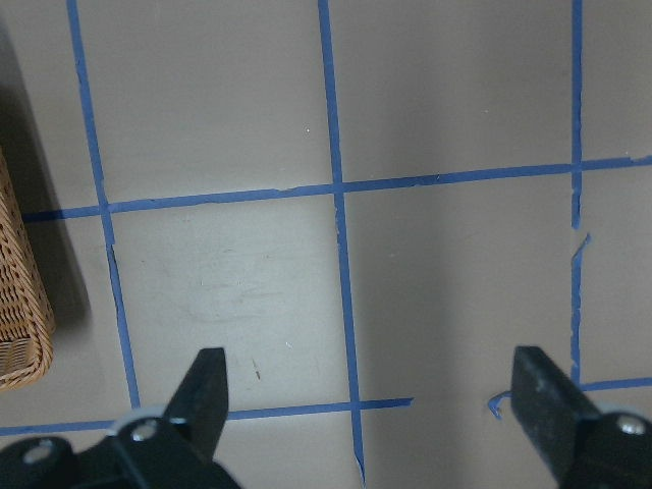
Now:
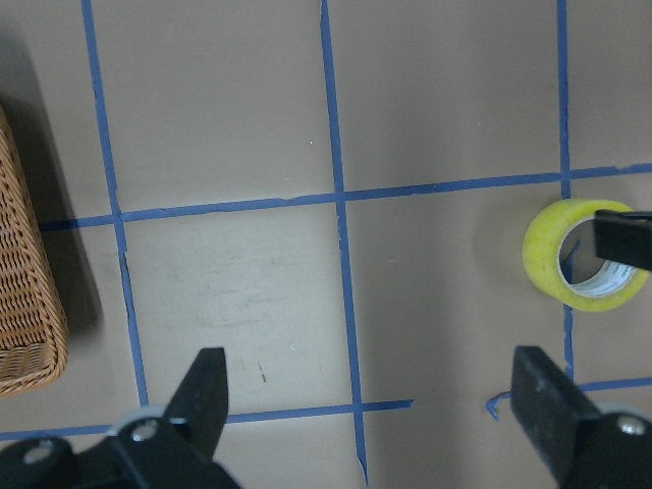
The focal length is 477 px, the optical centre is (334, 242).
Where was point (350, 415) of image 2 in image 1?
[348, 413]
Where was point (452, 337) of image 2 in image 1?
[454, 335]
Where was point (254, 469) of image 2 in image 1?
[248, 467]
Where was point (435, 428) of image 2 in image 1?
[435, 427]
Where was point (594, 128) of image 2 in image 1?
[607, 117]
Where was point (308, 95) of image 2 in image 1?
[304, 79]
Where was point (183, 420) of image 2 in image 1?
on the gripper
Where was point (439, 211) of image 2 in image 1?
[442, 203]
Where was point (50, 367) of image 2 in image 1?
[34, 364]
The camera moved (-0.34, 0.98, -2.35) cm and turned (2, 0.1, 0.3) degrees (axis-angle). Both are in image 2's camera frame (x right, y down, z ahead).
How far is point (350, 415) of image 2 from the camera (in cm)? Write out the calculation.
Match in image 1: (348, 413)
Lens distortion: small
With the camera's turn undone = (348, 413) rotated by (-2, -0.1, -0.3) degrees = (348, 432)
Parallax in y = 432 − 415 = 17 px
Pixels from centre = 432 − 242 = 190 px
Depth = (focal length × move down − pixels from centre × move ahead) ÷ parallax = (477 × 0.98 − 190 × (-2.35)) ÷ 17 = (467.46 − (-446.5)) ÷ 17 = 913.96 ÷ 17 = 53.8 cm
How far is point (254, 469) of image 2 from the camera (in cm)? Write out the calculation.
Match in image 1: (248, 467)
Lens distortion: small
With the camera's turn undone = (248, 467) rotated by (-2, -0.1, -0.3) degrees = (247, 488)
Parallax in y = 488 − 469 = 19 px
Pixels from centre = 488 − 242 = 246 px
Depth = (focal length × move down − pixels from centre × move ahead) ÷ parallax = (477 × 0.98 − 246 × (-2.35)) ÷ 19 = (467.46 − (-578.1)) ÷ 19 = 1045.56 ÷ 19 = 55.0 cm
